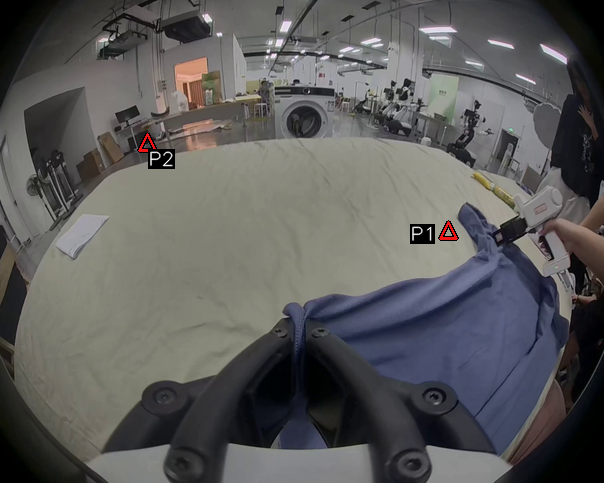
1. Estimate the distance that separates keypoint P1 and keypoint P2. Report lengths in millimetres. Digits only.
6317
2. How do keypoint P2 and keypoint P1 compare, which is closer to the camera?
keypoint P1
